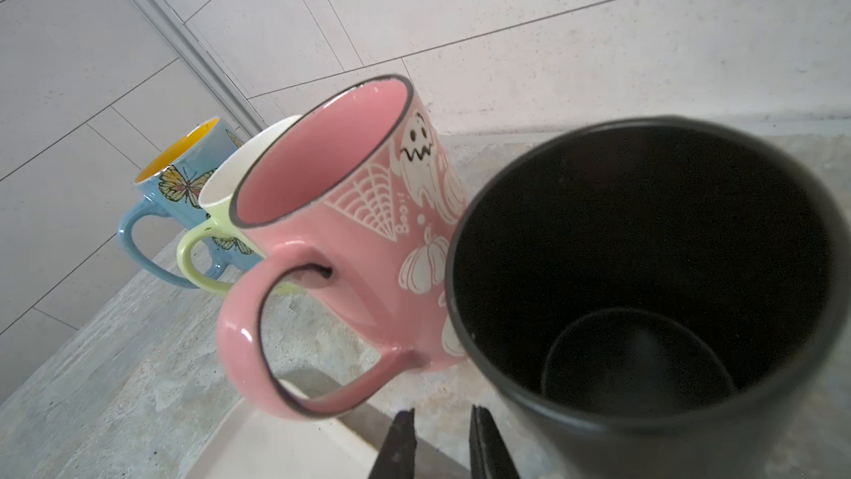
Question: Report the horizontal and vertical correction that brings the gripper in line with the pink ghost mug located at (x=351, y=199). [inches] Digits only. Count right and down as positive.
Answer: [-1.1, -1.8]

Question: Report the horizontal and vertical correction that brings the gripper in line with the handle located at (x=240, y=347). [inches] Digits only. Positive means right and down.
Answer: [-2.2, -0.6]

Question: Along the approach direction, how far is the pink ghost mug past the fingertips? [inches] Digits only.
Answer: 1.6

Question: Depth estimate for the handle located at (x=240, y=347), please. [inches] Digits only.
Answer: 3.9

